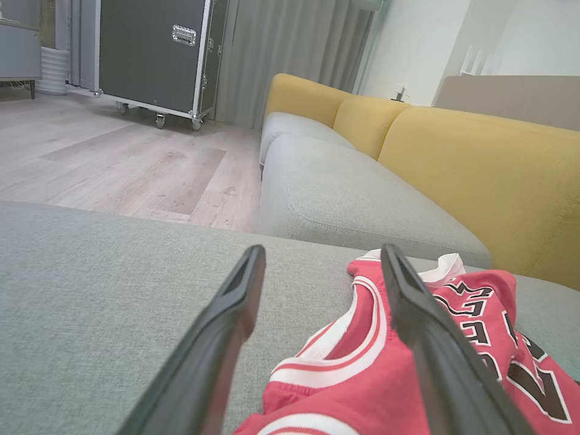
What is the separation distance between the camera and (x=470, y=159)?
3.003ft

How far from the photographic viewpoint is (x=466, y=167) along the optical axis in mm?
928

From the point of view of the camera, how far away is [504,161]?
0.778 meters

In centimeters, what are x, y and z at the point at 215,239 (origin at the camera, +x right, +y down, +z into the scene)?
(-8.9, 2.8, 37.1)

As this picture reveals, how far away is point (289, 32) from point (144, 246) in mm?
3560

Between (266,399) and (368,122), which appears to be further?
(368,122)

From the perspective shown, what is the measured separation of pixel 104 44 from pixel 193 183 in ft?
4.859

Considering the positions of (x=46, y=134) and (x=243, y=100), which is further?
(x=243, y=100)

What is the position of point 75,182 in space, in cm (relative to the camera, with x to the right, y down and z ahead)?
(-85.4, -13.8, 125.8)

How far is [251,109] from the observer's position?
11.551ft

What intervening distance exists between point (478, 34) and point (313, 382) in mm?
2150

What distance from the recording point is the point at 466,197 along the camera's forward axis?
89.2 cm

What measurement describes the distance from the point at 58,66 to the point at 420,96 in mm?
2851

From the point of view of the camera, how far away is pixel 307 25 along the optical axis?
127.28 inches

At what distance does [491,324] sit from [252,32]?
3678 millimetres

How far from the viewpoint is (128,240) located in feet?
1.075

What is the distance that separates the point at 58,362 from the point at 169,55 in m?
2.531

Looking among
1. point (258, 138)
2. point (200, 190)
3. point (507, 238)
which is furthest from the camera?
point (258, 138)

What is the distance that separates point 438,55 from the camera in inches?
70.69

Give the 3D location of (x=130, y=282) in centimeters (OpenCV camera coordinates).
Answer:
(-13.4, 5.5, 25.9)

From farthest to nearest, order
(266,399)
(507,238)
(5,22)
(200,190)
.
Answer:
(5,22) → (200,190) → (507,238) → (266,399)

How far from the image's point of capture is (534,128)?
29.99 inches
